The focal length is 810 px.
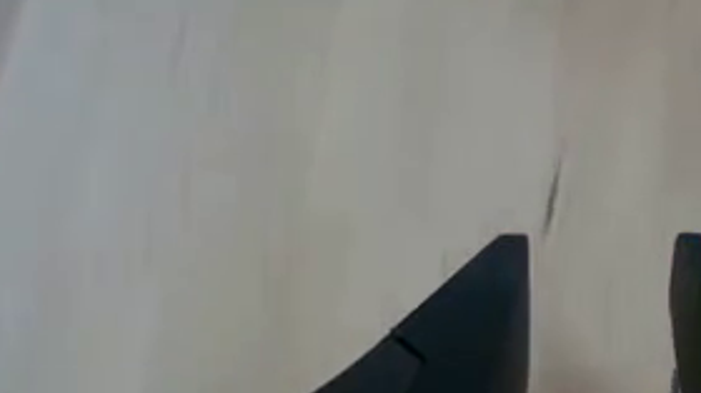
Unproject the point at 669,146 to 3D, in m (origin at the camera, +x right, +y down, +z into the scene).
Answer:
(0.126, -0.019, 0.304)

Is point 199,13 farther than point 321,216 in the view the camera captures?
Yes

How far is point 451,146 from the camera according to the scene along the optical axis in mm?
324

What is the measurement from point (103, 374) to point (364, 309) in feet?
0.327

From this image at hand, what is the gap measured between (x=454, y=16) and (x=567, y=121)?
6.7 centimetres

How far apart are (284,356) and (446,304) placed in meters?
0.241

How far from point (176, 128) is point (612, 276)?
0.186m

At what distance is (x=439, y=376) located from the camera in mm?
69

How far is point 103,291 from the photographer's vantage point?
341mm

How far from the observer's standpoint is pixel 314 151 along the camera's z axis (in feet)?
1.104

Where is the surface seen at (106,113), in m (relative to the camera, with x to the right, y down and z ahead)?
(-0.098, -0.035, 0.361)

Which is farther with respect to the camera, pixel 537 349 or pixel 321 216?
pixel 321 216

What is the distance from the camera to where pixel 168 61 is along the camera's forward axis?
0.362 metres

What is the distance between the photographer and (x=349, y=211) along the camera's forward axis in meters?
0.327

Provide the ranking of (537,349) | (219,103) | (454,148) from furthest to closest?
(219,103) → (454,148) → (537,349)

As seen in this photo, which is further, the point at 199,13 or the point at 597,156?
the point at 199,13

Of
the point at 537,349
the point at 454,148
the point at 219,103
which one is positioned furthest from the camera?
the point at 219,103

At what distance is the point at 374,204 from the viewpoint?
0.325m

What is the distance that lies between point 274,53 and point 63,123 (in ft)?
0.296

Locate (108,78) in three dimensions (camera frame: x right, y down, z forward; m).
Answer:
(-0.098, -0.050, 0.365)

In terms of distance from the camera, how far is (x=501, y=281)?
9.0 centimetres

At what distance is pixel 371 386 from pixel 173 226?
282mm

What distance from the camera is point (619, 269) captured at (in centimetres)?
29.7
